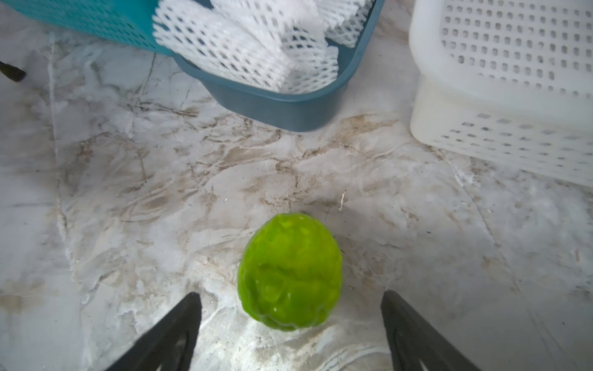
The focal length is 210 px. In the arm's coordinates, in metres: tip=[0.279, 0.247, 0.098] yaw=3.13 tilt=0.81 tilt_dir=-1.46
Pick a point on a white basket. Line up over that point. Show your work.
White basket: pixel (503, 106)
Going straight down, the gripper lands at: (297, 297)
Offset right in the image ≈ 0.092 m
Offset up in the image ≈ 0.076 m
Image right, in the arm's axes = (cos(yaw), sin(yaw)) = (cos(3.13), sin(3.13)) = (-1.000, 0.012)
Image up, in the arm's axes = (-sin(yaw), cos(yaw)) = (-0.012, -1.000)
Move = offset right × image right + offset up × image up = 0.092 × (-1.000, 0.012) + 0.076 × (-0.012, -1.000) = (-0.093, -0.075) m
New position = tip + move = (0.279, 0.247) + (-0.093, -0.075) = (0.186, 0.172) m
Length of the move = √((-0.093)² + (-0.075)²) = 0.119 m
Lined up before the move (within 0.02 m)? 0.119 ≥ 0.02, so no
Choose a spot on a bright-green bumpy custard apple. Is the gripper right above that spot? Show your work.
Bright-green bumpy custard apple: pixel (289, 285)
Going straight down, the gripper lands at: (297, 297)
Offset right in the image ≈ -0.004 m
Offset up in the image ≈ 0.006 m
Image right, in the arm's axes = (cos(yaw), sin(yaw)) = (cos(3.13), sin(3.13)) = (-1.000, 0.012)
Image up, in the arm's axes = (-sin(yaw), cos(yaw)) = (-0.012, -1.000)
Move = offset right × image right + offset up × image up = -0.004 × (-1.000, 0.012) + 0.006 × (-0.012, -1.000) = (0.004, -0.006) m
New position = tip + move = (0.279, 0.247) + (0.004, -0.006) = (0.283, 0.241) m
Length of the move = √(0.004² + (-0.006)²) = 0.007 m
Lined up (within 0.02 m)? 0.007 < 0.02, so yes
